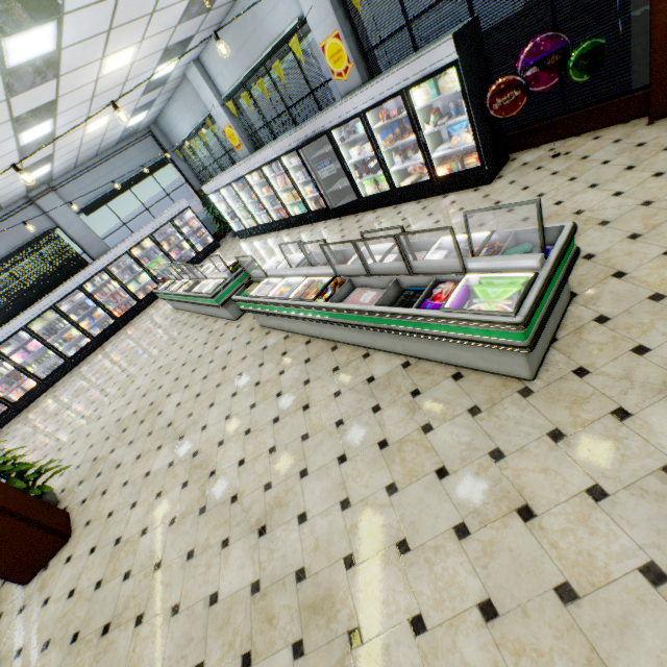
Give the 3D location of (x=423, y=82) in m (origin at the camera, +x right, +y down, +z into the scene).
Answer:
(1.47, -4.09, 5.44)

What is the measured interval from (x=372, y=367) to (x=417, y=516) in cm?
178

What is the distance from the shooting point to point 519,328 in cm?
239

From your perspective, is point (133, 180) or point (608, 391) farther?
point (133, 180)

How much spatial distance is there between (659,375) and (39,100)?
9.68 meters

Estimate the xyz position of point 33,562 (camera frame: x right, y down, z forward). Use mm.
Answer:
(-3896, 2974, 4336)

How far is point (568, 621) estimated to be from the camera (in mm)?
1786

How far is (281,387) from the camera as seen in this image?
467 cm

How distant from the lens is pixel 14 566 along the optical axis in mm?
4211

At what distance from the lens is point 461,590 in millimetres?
2102

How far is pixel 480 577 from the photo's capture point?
210cm

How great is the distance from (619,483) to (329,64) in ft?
28.0

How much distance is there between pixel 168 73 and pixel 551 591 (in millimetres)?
12593

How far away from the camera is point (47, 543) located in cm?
441

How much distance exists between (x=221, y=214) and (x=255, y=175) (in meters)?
3.34

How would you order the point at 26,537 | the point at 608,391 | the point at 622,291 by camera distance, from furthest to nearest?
the point at 26,537
the point at 622,291
the point at 608,391

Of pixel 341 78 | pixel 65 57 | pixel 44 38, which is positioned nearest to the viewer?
pixel 44 38

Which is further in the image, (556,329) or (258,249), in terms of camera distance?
(258,249)

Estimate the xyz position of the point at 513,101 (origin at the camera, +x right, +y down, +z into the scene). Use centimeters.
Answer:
(273, -352, 507)

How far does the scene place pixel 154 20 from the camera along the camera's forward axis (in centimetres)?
606

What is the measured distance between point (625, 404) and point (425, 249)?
2.45 meters

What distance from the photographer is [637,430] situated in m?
2.24

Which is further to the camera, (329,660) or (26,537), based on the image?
(26,537)
